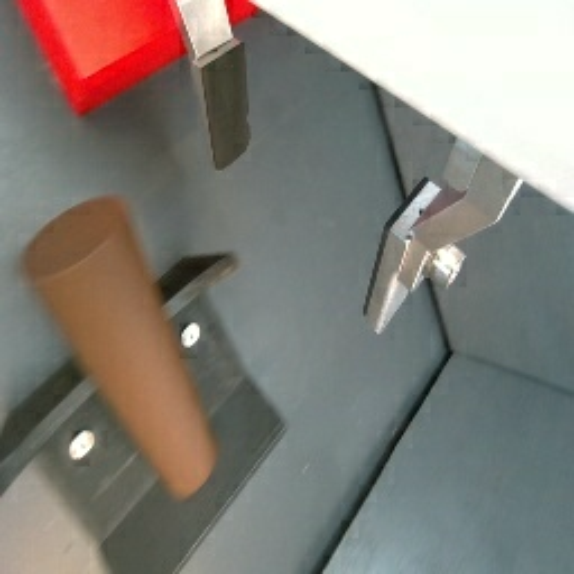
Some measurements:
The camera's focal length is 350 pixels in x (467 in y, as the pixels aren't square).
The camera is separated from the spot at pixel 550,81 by 6.3 cm.
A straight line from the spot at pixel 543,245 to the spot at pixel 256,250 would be 27.5 cm long.
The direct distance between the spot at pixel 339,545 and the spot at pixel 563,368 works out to 27.6 cm.
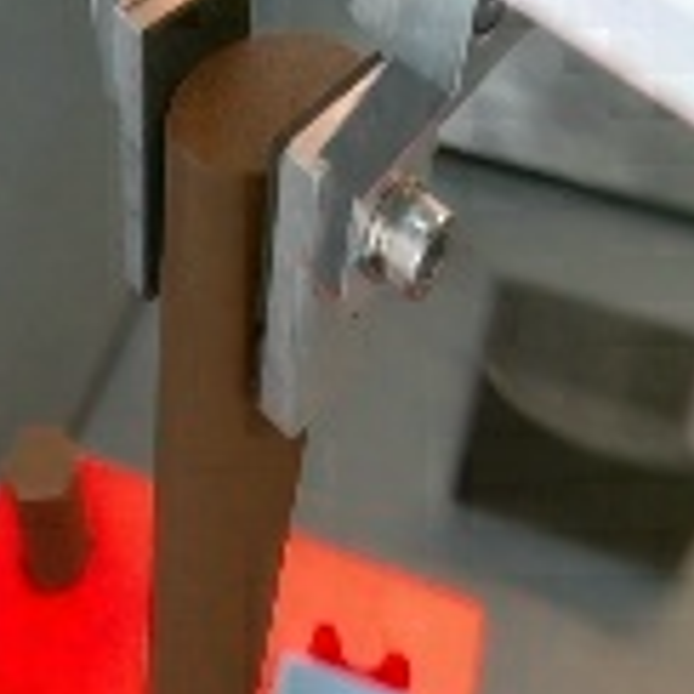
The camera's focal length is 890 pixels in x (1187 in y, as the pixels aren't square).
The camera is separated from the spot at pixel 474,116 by 65.3 cm.
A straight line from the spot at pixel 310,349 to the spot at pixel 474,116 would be 55.0 cm long.
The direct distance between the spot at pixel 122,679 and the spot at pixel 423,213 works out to 28.9 cm.
